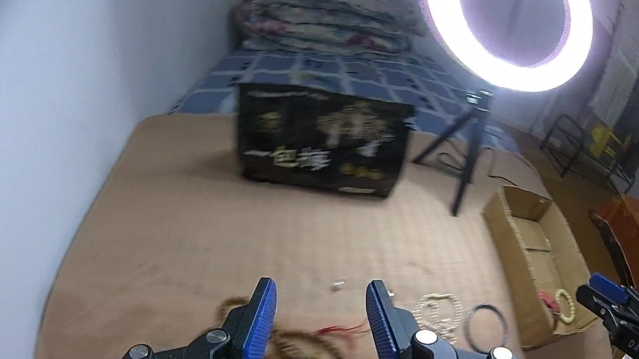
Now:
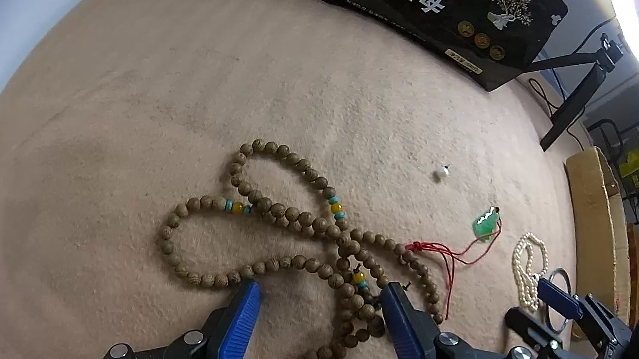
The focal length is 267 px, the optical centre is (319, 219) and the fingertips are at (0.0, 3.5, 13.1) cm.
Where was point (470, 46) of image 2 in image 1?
[357, 178]
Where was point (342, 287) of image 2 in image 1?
out of view
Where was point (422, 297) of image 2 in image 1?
[334, 357]
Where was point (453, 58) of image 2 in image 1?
[348, 191]
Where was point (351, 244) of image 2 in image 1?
[280, 340]
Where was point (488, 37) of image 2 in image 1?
[365, 166]
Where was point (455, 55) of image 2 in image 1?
[348, 189]
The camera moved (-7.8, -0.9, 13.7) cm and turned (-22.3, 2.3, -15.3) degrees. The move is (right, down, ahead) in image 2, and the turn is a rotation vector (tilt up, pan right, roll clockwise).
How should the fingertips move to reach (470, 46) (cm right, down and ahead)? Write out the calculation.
In image 1: (357, 178)
Lens distortion: too large to triangulate
Estimated depth ≈ 18.7 cm
Right of the camera ≈ 14.8 cm
Down from the camera ≈ -16.8 cm
Offset = (right, down, depth) - fingertips = (14.8, -16.8, 18.7) - (0.0, 3.5, 13.1) = (14.8, -20.3, 5.6) cm
Between the fingers? no
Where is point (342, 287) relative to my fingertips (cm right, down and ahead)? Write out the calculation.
In image 1: out of view, so can't triangulate
Estimated depth ≈ 12.4 cm
Right of the camera = (x - centre x) * depth / focal length = (342 - 319) * 12.4 / 267 = 1.1 cm
Down from the camera = (y - centre y) * depth / focal length = (287 - 219) * 12.4 / 267 = 3.2 cm
Offset = (right, down, depth) - fingertips = (1.1, 3.2, 12.4) - (0.0, 3.5, 13.1) = (1.1, -0.3, -0.7) cm
Between the fingers? yes
